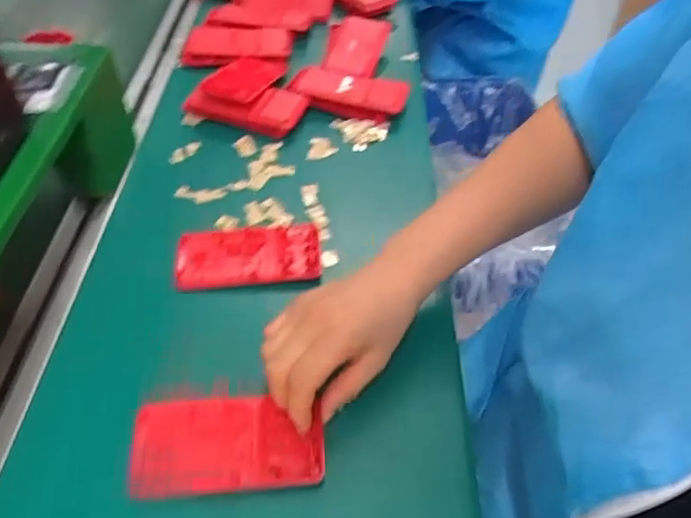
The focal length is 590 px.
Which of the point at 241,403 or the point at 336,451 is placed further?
the point at 336,451

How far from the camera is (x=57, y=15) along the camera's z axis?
51.62 inches

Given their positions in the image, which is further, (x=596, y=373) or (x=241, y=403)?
(x=241, y=403)

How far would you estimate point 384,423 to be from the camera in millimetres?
476

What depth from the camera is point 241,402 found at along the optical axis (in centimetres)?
39.9

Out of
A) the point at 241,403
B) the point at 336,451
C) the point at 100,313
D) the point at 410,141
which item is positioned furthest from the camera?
the point at 100,313

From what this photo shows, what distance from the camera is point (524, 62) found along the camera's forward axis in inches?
39.82

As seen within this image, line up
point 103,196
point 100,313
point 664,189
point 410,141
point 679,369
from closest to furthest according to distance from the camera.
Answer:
point 679,369
point 664,189
point 103,196
point 410,141
point 100,313

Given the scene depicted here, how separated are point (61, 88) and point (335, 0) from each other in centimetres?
44.9

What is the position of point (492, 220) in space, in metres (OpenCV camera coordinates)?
(0.105, -0.027, 0.421)

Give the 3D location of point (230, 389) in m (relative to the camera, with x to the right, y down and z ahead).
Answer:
(-0.155, 0.176, 0.796)

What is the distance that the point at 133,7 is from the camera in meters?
1.37

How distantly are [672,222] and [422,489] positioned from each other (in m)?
0.29

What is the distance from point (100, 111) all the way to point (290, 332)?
1.006 ft

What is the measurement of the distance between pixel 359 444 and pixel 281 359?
135 mm

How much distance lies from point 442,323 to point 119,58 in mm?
1286

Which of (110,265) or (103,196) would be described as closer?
(103,196)

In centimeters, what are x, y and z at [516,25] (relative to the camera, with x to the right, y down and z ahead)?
(28.8, -39.3, 99.1)

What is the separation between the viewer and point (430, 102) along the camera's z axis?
38.50 inches

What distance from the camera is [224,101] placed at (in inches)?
24.16

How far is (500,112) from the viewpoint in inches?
38.55

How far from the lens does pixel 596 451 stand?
255mm

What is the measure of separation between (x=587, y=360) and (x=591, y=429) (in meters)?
0.03
